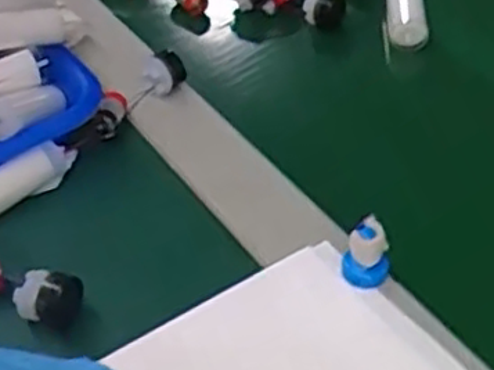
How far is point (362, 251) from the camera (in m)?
0.353
